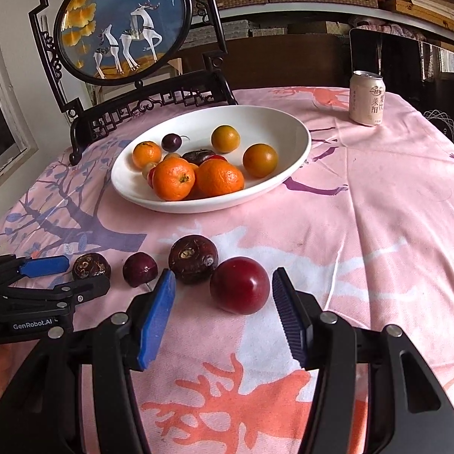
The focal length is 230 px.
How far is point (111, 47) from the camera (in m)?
0.350
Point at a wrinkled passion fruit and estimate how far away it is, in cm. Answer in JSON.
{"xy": [193, 255], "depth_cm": 17.5}
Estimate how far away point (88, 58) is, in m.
0.350
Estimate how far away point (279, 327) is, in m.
0.139
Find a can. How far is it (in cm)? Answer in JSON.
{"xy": [368, 88], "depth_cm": 27.8}
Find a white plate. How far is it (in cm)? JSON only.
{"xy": [277, 129], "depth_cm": 31.0}
